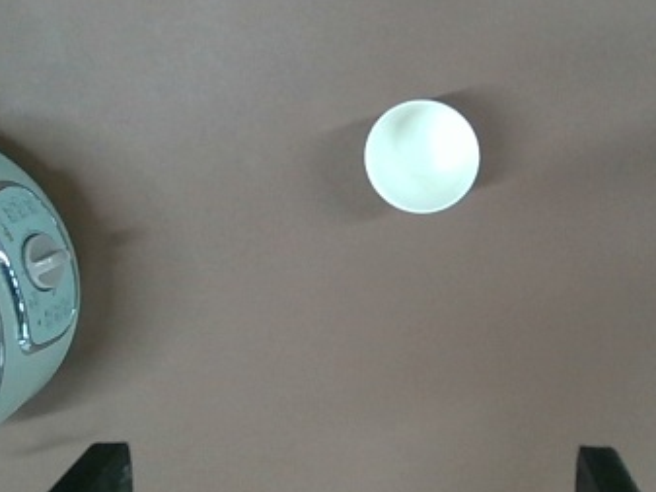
- From the camera, how far is the cup at <423, 156>, in m? Leave out the unit.
= 0.580
- How far from the cup at <423, 156> is point <269, 428>, in m? Leave out the unit.
= 0.271
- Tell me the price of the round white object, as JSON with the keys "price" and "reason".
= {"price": null, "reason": "The price can't be determined from the photo."}
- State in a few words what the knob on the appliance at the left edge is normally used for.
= Turning to adjust a setting
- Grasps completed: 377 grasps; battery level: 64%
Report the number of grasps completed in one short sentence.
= 377 grasps have been completed.
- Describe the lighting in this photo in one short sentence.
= The lighting is soft and somewhat dim, with blurry shadows on the surface.
